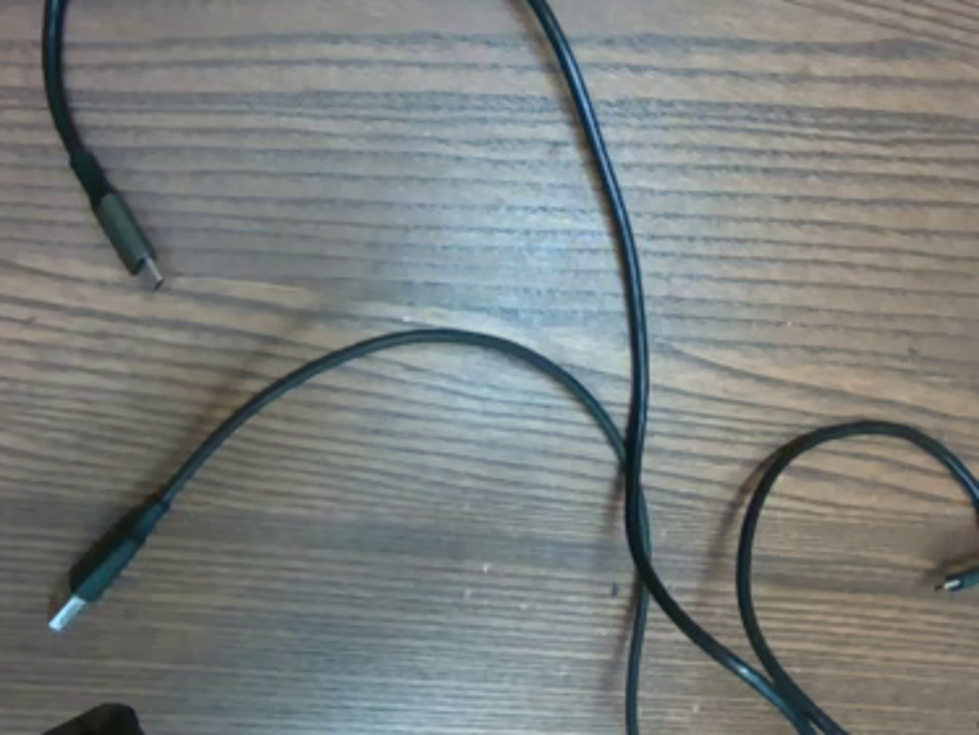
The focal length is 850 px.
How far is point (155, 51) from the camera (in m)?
0.25
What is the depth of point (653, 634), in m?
0.31
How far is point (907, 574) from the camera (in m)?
0.33
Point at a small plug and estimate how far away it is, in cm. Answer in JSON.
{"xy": [108, 558], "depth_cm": 25.8}
